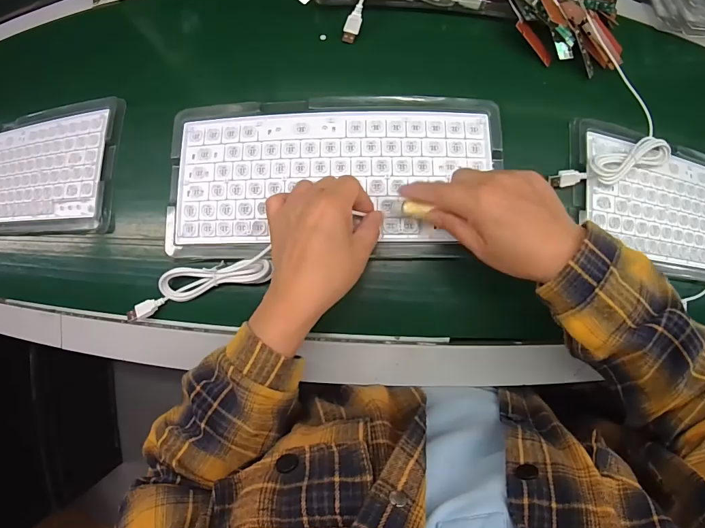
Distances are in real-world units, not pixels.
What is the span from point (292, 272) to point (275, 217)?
6.3cm

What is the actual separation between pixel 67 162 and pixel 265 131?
24.7 centimetres

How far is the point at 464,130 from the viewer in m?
0.380

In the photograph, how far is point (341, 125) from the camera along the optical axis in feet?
1.258

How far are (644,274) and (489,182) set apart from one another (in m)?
0.141

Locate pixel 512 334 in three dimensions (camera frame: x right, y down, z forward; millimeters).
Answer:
(160, 72, 398)

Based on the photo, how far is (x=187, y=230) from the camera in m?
0.386

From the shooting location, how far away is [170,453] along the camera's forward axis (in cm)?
28.8

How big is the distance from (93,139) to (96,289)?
0.559ft

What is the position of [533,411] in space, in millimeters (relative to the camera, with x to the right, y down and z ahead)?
(157, 130, 327)

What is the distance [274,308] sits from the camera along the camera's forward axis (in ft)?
0.984

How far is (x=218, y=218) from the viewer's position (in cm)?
38.4

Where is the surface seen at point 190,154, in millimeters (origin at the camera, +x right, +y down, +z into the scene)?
(-163, -109, 389)

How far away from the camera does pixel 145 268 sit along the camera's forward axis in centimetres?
39.0

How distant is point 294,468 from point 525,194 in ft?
0.769

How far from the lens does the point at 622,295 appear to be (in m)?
0.246

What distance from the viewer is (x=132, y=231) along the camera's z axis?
41.2cm

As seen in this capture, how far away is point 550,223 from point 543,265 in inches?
1.14
